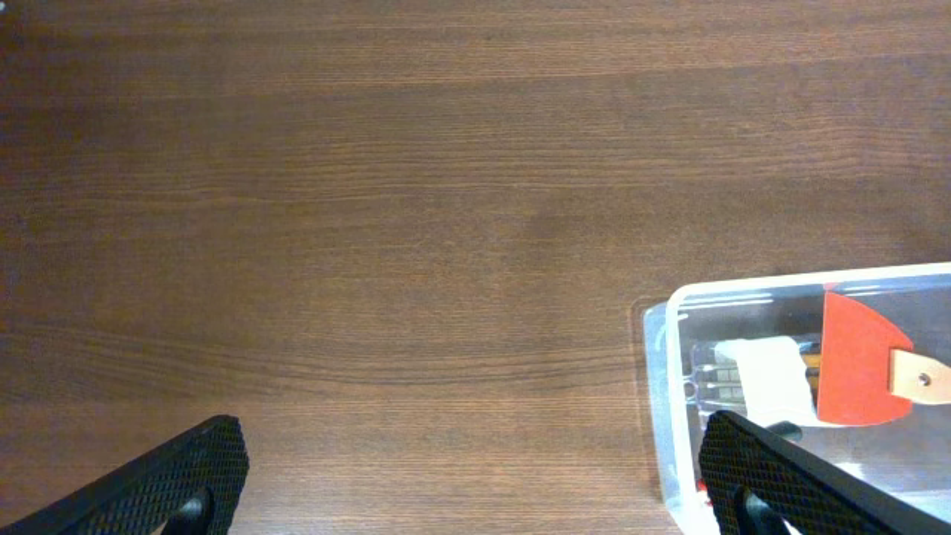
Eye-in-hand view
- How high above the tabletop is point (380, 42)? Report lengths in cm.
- Point (380, 42) is 0.0 centimetres above the tabletop.
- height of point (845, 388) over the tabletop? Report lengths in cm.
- Relative to the tabletop, the height of point (845, 388) is 3.6 centimetres.
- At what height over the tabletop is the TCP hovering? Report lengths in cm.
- To bring its tips level with the tabletop, the hand must descend 31.4 centimetres.
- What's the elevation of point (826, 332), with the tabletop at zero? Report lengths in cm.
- Point (826, 332) is 3.8 centimetres above the tabletop.
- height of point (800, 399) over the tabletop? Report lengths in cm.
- Measured up from the tabletop, point (800, 399) is at 3.6 centimetres.
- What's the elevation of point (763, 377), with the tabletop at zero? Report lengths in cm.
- Relative to the tabletop, the height of point (763, 377) is 3.6 centimetres.
